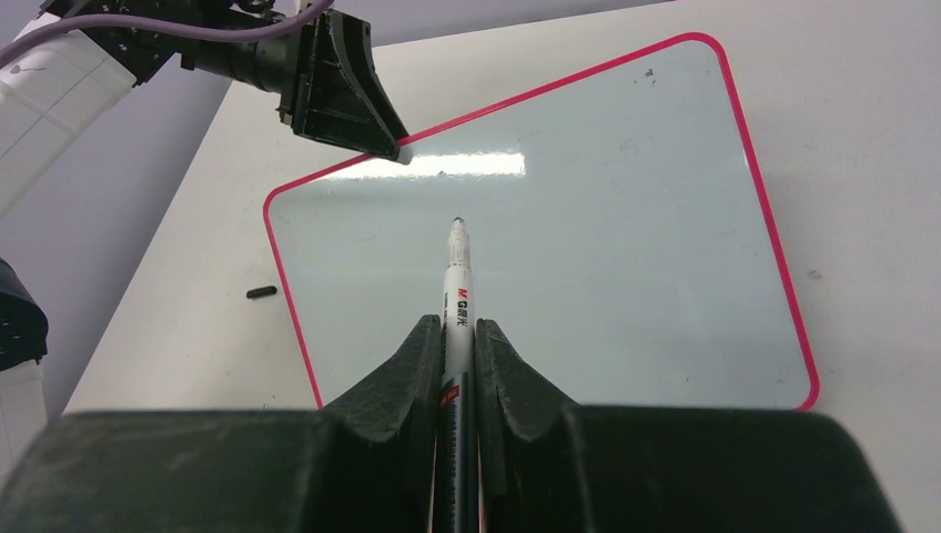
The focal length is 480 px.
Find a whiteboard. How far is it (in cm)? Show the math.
Position in the image: (596, 174)
Opposite edges: (302, 350), (770, 213)
Size in pixels = √((770 - 302)² + (350 - 213)²) = 488 px
True size ≈ 43.8 cm
Distance from the camera = focal length × true size / size in pixels = 480 × 43.8 / 488 = 43.1 cm
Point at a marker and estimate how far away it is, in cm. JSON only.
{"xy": [455, 460], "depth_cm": 10.8}
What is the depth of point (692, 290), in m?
0.385
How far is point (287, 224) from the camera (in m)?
0.466
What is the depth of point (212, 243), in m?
0.738
